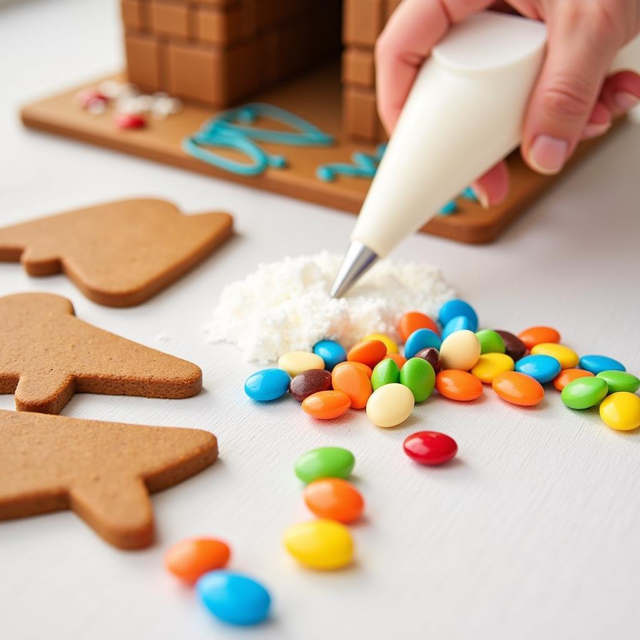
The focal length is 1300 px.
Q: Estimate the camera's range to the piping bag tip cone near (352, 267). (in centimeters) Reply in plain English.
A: Along the camera's viewing axis, the piping bag tip cone near (352, 267) is 34.8 cm out.
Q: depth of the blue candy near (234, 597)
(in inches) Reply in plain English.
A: In this image, the depth of the blue candy near (234, 597) is roughly 9.9 in.
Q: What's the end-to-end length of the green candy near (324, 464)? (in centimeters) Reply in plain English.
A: The real-world length of the green candy near (324, 464) comes to approximately 1.4 cm.
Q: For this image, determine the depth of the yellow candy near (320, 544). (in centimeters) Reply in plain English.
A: The distance between the lens and the yellow candy near (320, 544) is 26.5 cm.
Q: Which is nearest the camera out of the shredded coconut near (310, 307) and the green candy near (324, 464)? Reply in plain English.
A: Checking the shredded coconut near (310, 307) against the green candy near (324, 464), the one with less depth is the green candy.
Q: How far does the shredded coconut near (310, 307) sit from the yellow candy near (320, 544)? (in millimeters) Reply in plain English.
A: Taking depth into account, the yellow candy near (320, 544) and the shredded coconut near (310, 307) are 88 mm apart.
